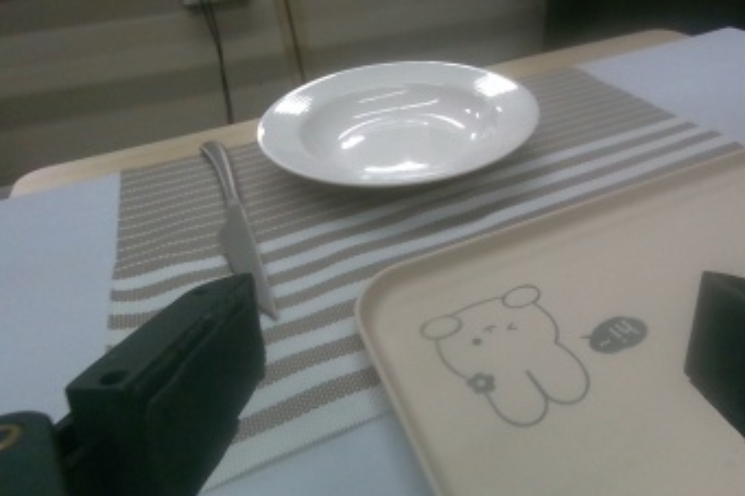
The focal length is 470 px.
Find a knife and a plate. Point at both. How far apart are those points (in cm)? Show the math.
Knife: pixel (237, 237), depth ≈ 29.7 cm
Plate: pixel (400, 123), depth ≈ 39.9 cm
Gap across the image ≈ 14.1 cm
Depth gap = 39.9 - 29.7 = 10.2 cm
Total distance = √(gap across the image² + depth gap²) = √(14.1² + 10.2²) = 17.4 cm
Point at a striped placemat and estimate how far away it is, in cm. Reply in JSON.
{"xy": [333, 232], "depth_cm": 30.0}
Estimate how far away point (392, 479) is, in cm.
18.1
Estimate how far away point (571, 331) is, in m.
0.23
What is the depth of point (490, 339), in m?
0.23
